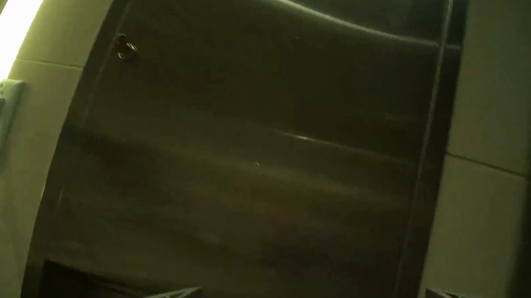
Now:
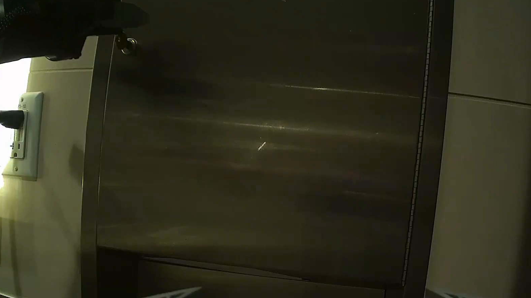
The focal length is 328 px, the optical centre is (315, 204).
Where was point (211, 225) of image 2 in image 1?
[176, 258]
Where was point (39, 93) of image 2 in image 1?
[21, 82]
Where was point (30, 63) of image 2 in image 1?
[19, 49]
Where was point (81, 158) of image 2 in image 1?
[47, 162]
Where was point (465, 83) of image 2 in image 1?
[460, 148]
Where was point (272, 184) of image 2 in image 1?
[253, 222]
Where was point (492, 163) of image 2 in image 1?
[479, 231]
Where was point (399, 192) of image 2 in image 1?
[386, 250]
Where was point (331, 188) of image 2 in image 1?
[315, 235]
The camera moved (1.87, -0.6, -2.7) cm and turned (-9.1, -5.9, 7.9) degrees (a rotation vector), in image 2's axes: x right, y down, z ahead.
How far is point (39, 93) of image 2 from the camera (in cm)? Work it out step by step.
Match in image 1: (21, 82)
Lens distortion: too large to triangulate
Estimated depth ~ 38.7 cm
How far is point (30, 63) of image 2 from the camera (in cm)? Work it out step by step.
Match in image 1: (19, 49)
Lens distortion: too large to triangulate
Estimated depth ~ 39.0 cm
